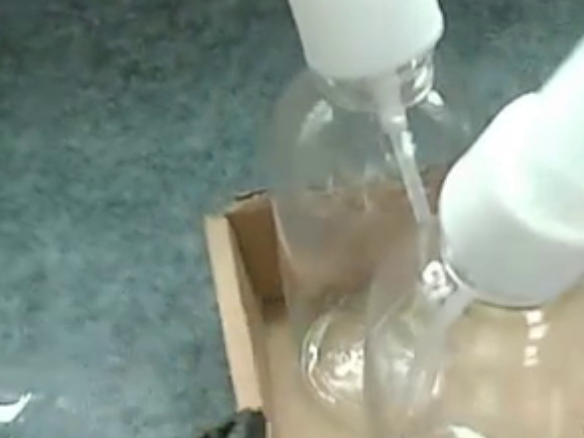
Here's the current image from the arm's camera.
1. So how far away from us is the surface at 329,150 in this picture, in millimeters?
159 millimeters
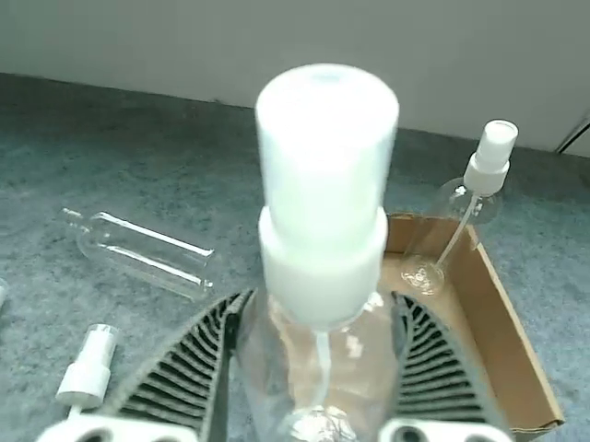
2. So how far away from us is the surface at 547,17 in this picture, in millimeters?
399 millimeters
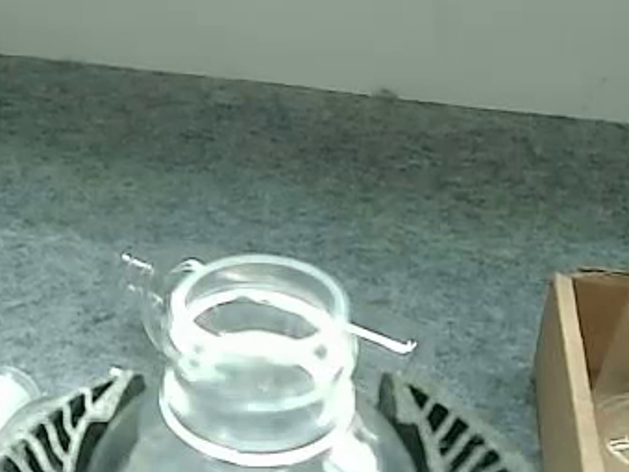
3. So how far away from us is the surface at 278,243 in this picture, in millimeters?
352 millimeters
